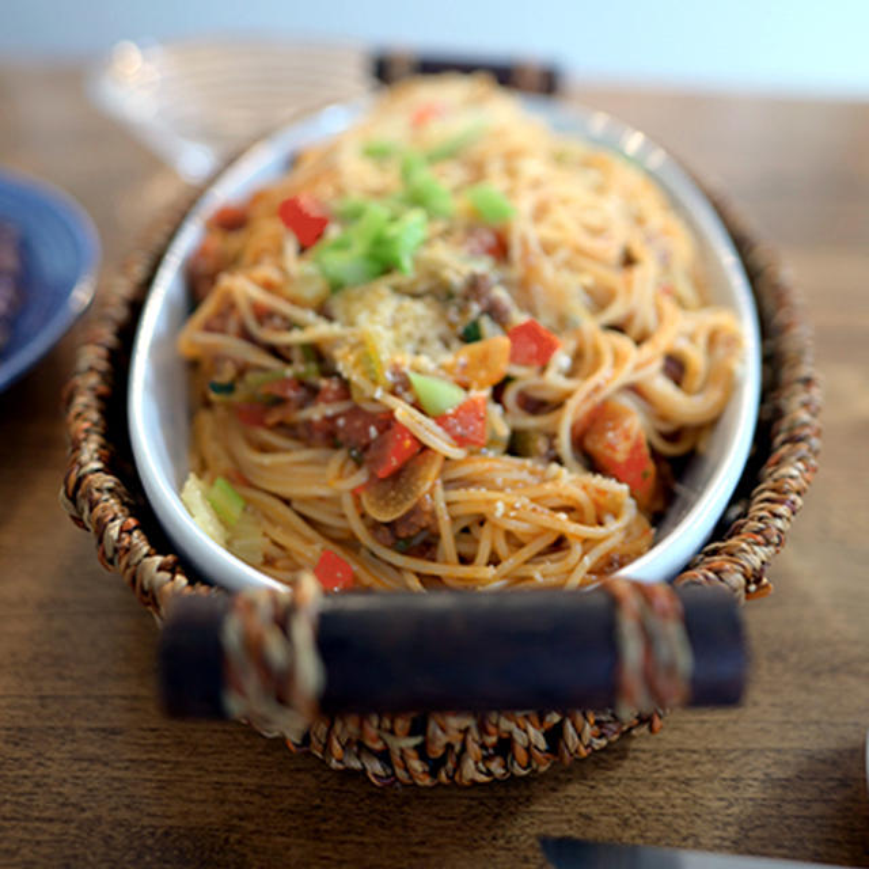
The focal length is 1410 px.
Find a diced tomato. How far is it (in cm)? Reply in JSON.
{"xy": [621, 448], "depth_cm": 39.6}
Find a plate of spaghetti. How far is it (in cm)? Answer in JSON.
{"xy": [444, 353], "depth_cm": 40.3}
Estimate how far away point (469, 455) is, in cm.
39.0
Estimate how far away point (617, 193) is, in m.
0.48
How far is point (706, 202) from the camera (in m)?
0.50
